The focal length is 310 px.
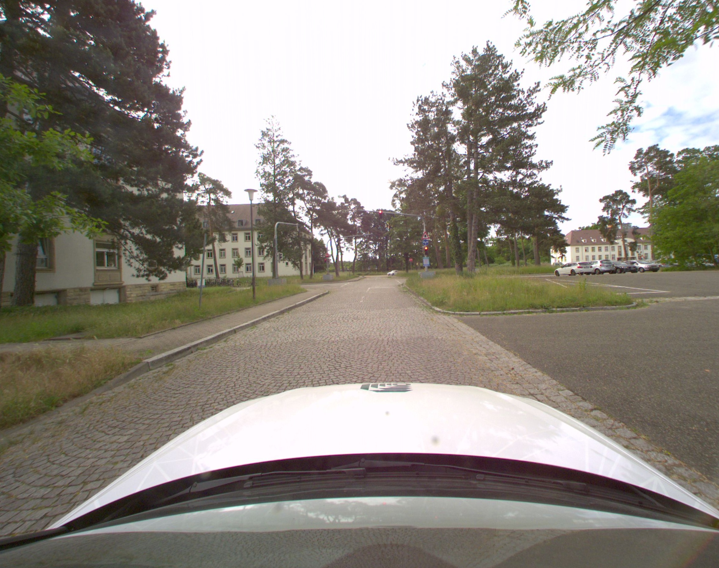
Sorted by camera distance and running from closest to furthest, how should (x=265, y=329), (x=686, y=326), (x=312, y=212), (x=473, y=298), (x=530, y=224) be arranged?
(x=686, y=326)
(x=265, y=329)
(x=473, y=298)
(x=530, y=224)
(x=312, y=212)

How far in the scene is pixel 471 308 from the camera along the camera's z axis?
10.3 meters

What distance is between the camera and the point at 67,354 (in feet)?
18.5

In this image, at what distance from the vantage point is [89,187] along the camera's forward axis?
34.7 ft

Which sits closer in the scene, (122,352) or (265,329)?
(122,352)

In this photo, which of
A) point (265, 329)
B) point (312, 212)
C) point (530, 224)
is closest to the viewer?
point (265, 329)

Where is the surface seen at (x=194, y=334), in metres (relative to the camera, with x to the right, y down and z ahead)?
(-4.13, 1.24, 8.22)

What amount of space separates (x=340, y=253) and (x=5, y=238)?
205ft

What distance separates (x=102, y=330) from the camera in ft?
27.2

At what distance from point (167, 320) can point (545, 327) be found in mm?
10352

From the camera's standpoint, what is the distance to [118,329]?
8.34m

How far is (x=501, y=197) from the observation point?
2241 centimetres

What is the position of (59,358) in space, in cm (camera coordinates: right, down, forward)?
(-503, 122, 566)

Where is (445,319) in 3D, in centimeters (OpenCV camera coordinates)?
(268, 106, 927)

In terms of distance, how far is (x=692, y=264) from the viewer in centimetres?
2586

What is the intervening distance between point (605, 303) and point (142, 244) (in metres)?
22.9

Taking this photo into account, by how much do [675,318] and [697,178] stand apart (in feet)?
101

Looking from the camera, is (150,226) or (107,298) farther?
(107,298)

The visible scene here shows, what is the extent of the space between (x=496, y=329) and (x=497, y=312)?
2.74 meters

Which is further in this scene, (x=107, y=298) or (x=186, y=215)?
(x=107, y=298)

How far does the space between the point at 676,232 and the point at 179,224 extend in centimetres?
3972

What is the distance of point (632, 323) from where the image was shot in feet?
21.9

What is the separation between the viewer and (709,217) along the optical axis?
26.4 meters
